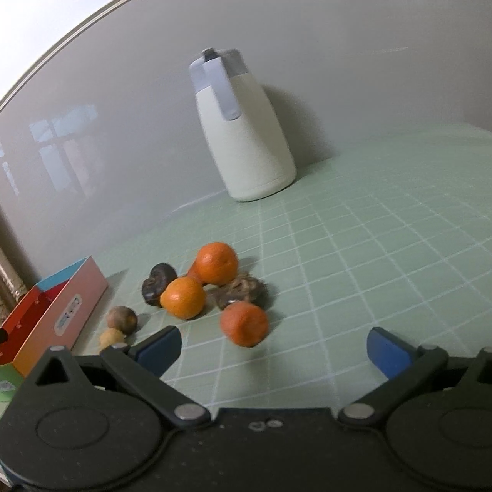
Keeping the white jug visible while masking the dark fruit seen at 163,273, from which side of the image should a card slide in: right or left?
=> left
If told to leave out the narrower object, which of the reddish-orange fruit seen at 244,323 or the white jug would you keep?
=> the white jug
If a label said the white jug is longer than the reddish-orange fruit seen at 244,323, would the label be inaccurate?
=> no
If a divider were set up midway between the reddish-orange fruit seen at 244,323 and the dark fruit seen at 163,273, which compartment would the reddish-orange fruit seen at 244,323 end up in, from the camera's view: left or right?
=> right
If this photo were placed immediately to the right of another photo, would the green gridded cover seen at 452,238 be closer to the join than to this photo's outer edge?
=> no
